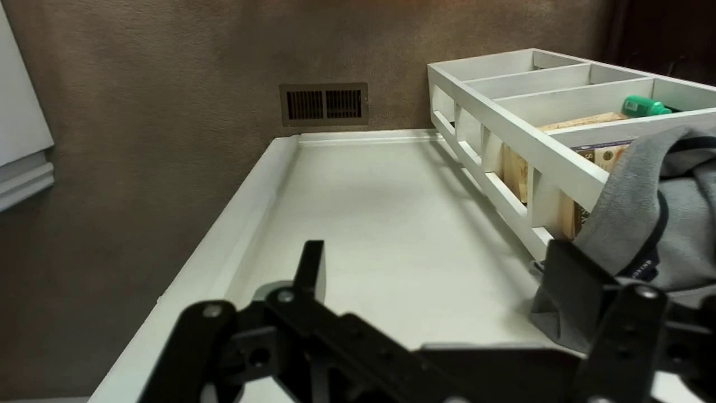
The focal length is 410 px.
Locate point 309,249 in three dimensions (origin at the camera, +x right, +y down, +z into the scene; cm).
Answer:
(-1.7, 1.6, 14.4)

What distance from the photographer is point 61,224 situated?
1.435m

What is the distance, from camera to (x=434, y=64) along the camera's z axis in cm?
125.6

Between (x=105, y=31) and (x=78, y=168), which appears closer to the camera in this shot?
(x=105, y=31)

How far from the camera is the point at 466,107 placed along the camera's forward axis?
89.4 centimetres

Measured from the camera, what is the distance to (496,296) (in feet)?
1.768

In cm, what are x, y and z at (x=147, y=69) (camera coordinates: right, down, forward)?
(-64.1, -40.6, 124.4)

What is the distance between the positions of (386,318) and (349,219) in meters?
0.297

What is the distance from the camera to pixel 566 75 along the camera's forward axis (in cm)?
95.6

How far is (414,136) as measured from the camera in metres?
1.305

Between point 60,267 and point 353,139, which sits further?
point 60,267

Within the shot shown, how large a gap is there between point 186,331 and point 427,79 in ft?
4.214

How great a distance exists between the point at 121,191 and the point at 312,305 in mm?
1507

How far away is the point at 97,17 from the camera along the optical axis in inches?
46.91

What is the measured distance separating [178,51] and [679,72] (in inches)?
52.71

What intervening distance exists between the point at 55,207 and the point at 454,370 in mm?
1698

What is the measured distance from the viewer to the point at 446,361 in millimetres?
94

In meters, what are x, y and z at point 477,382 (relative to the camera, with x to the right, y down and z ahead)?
(0.025, 0.037, 0.086)

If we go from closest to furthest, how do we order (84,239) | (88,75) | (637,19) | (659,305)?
(659,305) < (637,19) < (88,75) < (84,239)

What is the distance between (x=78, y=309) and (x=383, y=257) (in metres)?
1.492

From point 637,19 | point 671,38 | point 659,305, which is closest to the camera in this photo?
point 659,305

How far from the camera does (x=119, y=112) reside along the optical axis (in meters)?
1.292

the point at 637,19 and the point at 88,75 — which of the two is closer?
the point at 637,19
